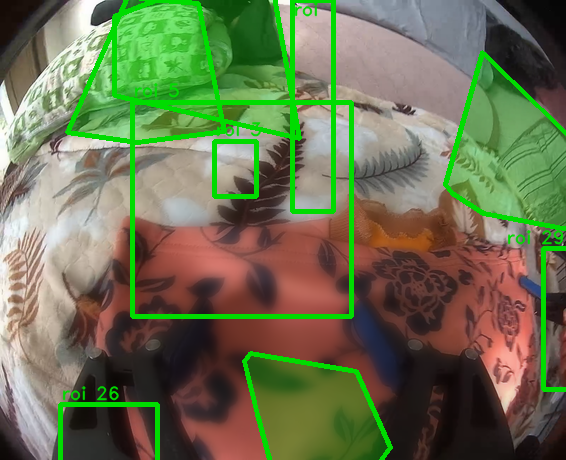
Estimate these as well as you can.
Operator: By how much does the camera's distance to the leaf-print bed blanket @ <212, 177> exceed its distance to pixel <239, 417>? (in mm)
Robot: By about 113 mm.
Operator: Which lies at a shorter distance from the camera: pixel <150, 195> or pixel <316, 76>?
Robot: The nearer one is pixel <150, 195>.
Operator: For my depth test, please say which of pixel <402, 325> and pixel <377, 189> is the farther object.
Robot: Pixel <377, 189>, I'd say.
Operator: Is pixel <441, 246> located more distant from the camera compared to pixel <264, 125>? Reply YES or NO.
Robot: NO
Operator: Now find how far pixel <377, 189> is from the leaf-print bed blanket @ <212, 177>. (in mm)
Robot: Best guess: 176 mm.
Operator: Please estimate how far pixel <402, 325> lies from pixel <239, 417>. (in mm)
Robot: 114 mm or so.
